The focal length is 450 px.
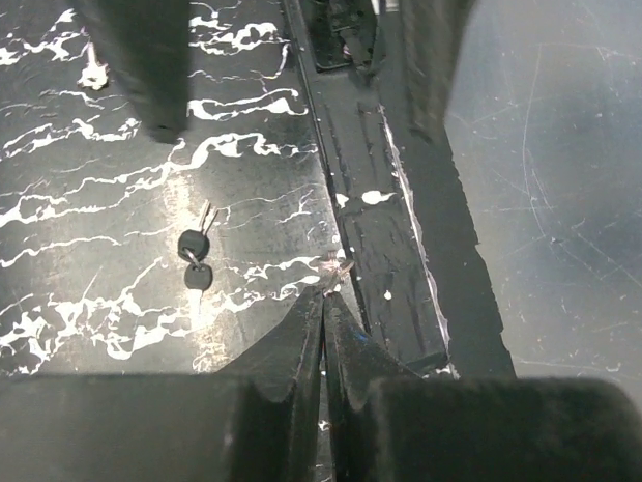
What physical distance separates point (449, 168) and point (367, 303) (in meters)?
0.149

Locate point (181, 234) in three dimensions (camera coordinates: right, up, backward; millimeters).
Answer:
(-119, 5, -385)

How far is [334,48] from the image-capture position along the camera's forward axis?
431 millimetres

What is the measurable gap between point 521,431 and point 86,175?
1.430 ft

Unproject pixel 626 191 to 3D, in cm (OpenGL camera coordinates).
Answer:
(29.9, 4.8, -42.8)

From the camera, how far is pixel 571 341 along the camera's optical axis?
0.401 m

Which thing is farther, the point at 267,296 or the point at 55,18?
the point at 55,18

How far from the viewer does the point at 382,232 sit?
0.408 metres

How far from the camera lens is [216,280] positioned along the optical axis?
39.1cm

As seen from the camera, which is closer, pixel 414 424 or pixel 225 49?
pixel 414 424

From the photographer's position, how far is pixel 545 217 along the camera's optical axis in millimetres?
418

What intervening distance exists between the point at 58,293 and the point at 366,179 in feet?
0.938

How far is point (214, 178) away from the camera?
406 millimetres

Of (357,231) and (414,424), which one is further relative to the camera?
(357,231)

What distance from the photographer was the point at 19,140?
0.401 meters

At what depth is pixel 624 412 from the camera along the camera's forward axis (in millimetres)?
32

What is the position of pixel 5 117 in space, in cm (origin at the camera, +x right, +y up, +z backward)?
(-28.3, 11.1, -40.3)

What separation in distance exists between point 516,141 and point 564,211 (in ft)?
0.268

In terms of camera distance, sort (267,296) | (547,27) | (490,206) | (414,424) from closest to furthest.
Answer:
(414,424) → (267,296) → (490,206) → (547,27)

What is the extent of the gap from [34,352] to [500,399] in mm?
431

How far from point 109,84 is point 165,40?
34.2cm

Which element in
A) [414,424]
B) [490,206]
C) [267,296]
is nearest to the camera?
[414,424]

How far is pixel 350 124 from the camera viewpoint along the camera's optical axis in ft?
1.388
